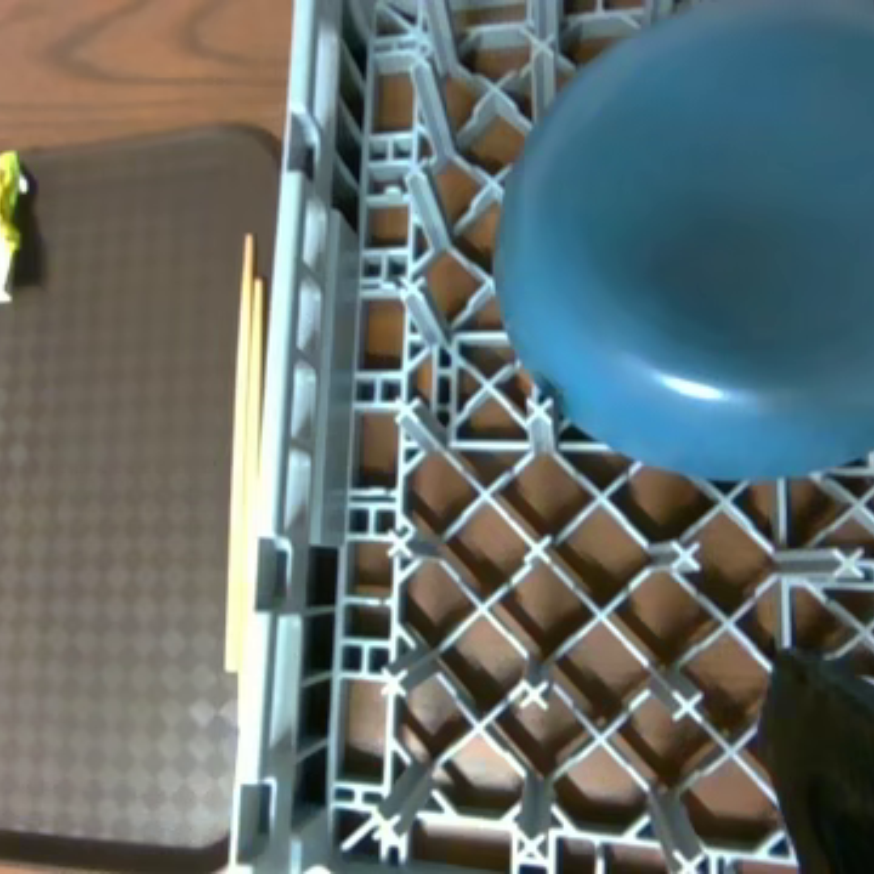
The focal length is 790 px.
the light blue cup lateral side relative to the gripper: right
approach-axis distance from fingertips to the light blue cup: 8.3in
